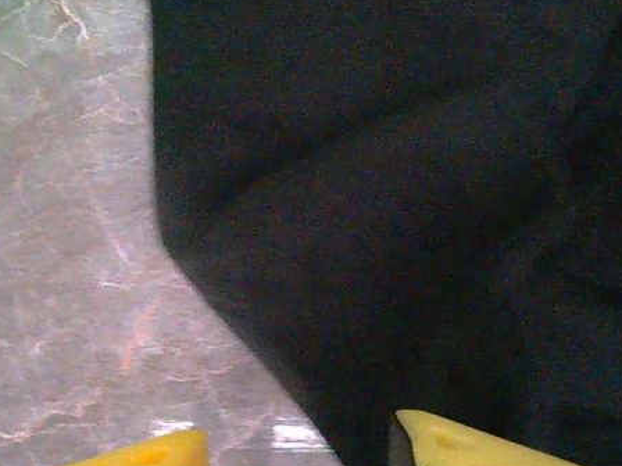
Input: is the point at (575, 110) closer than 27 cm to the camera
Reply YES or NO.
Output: YES
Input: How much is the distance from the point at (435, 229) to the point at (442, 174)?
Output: 1.6 cm
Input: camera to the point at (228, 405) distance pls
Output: 17.5 cm
